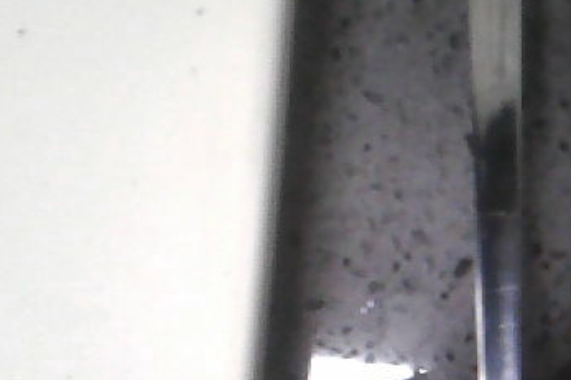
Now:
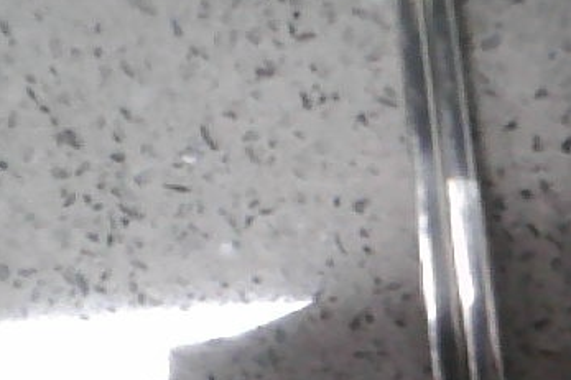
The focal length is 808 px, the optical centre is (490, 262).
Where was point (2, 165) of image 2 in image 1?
[564, 146]
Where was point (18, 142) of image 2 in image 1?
out of view
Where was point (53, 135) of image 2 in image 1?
out of view
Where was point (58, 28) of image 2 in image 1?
out of view
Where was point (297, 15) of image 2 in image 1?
out of view
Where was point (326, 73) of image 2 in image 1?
out of view
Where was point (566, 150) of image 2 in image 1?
out of view
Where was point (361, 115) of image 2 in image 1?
out of view
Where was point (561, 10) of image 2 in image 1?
out of view
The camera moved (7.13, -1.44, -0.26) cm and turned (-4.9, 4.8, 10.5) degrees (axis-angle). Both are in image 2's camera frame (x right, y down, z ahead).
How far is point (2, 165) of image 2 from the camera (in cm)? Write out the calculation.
In image 1: (564, 146)
Lens distortion: too large to triangulate
Depth: about 12.5 cm
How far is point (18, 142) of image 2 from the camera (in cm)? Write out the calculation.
In image 1: out of view, so can't triangulate
Depth: about 12.5 cm
